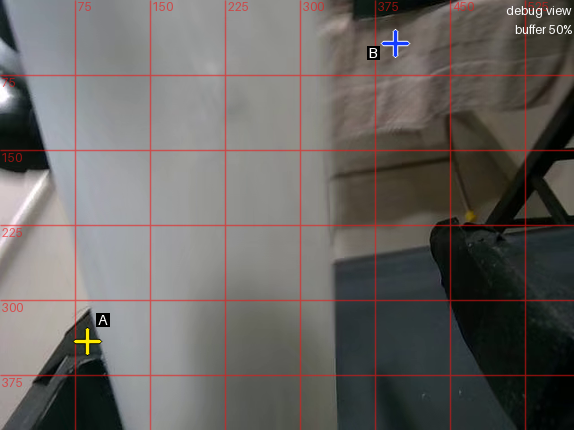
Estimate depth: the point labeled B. Its depth is about 62.8 centimetres.
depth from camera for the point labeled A 6.2 centimetres from the camera.
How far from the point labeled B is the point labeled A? My estimate is 68.2 centimetres.
